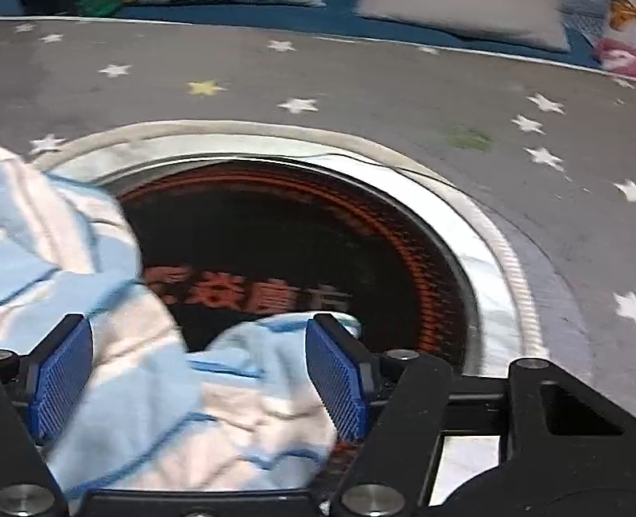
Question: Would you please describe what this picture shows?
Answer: A black gripper with blue finger pads is near a blue and whitish striped cloth, which lies partly over a round black panel with red markings, set in a grey surface printed with stars.

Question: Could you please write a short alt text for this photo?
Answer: A crumpled striped cloth lies partly over a round black panel, with a robot gripper in front.

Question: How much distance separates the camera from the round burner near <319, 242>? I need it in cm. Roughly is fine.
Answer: 32

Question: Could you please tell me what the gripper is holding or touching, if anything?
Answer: Possibly touching the striped cloth; no firm grip is visible

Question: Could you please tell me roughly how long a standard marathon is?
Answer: About 42.2 kilometres

